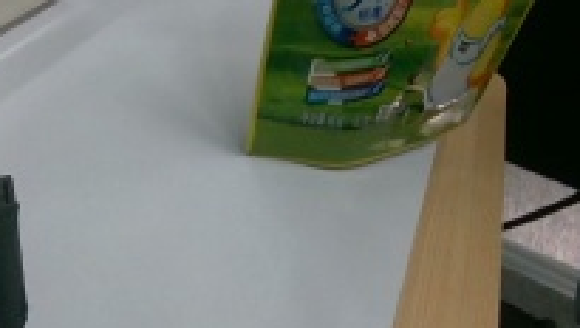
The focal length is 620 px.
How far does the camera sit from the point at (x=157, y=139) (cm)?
26.7

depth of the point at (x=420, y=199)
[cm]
29.0

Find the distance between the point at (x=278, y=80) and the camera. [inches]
10.3

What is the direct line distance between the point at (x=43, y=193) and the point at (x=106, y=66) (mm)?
98

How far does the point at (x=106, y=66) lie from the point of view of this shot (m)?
0.301

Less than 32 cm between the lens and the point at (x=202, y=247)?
yes

